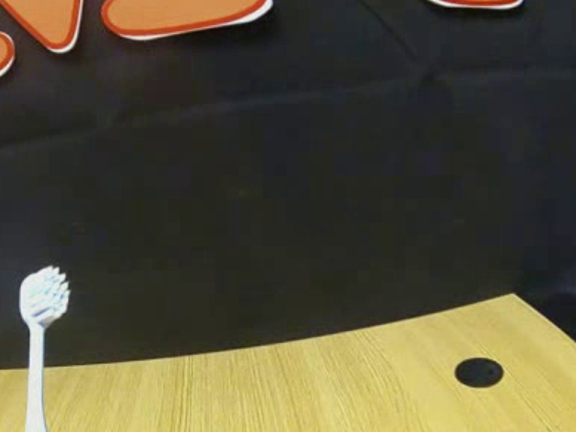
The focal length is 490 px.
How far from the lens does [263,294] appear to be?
51.0 centimetres

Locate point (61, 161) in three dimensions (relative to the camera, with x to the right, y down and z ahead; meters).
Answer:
(-0.214, -0.063, 0.418)

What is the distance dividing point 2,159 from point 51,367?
11.93 inches

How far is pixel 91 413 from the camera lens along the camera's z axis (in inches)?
16.31

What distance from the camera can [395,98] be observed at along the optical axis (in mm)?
448

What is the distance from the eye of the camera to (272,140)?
445mm

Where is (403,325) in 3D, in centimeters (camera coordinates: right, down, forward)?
(15.1, 13.7, 55.5)

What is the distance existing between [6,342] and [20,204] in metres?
0.21

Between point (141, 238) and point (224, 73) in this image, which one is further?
point (141, 238)

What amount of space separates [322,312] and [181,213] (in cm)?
20.5

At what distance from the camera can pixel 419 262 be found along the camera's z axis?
0.52m

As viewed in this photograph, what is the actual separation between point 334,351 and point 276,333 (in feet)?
0.24

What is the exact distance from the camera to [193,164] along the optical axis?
44.2 cm

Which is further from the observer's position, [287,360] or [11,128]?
[287,360]

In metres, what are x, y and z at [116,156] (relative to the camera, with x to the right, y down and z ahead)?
(-0.159, -0.065, 0.426)

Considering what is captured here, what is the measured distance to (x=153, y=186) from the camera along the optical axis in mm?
444

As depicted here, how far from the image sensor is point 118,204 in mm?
444

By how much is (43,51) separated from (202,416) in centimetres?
41.7

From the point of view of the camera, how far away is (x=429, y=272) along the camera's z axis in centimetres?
53.3

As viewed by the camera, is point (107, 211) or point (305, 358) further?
point (305, 358)

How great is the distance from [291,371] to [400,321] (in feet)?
0.52
